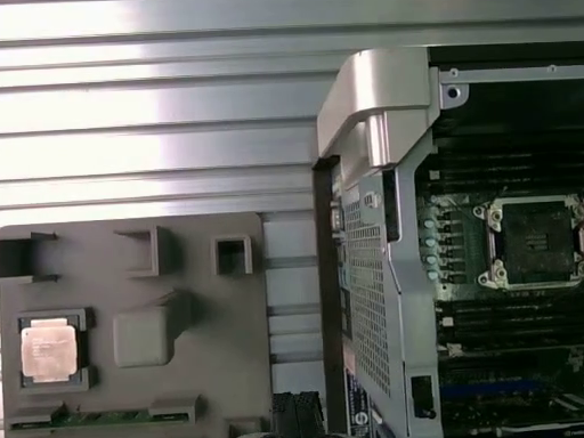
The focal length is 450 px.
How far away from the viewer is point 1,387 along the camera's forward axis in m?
0.35

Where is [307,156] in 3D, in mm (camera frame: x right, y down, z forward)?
(13, -53, 388)

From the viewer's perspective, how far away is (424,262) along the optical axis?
36.9cm

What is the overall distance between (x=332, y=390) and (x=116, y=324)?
7.90 inches

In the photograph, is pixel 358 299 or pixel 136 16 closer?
pixel 358 299

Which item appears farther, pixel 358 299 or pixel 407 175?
pixel 358 299

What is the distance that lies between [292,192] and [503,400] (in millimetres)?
228

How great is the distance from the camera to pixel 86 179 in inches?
14.68

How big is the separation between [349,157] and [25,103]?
0.908ft

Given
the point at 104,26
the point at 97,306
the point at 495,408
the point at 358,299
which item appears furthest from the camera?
the point at 104,26

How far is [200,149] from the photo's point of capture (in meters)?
0.38

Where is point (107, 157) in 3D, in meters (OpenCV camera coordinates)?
(-0.155, -0.051, 0.374)

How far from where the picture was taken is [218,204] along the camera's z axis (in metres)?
0.38

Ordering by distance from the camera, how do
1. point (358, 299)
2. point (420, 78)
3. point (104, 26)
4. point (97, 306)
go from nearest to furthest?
point (420, 78)
point (358, 299)
point (97, 306)
point (104, 26)

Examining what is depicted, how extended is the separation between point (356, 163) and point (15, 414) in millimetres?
324

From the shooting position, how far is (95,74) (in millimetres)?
379

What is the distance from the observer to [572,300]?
1.239ft

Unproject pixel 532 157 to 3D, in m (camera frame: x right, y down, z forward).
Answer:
(0.198, -0.050, 0.384)

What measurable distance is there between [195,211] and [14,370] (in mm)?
196

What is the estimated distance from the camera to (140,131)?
1.242 ft

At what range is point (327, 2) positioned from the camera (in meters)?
0.40

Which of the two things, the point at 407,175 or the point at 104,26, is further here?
the point at 104,26

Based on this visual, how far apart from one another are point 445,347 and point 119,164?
0.31 meters
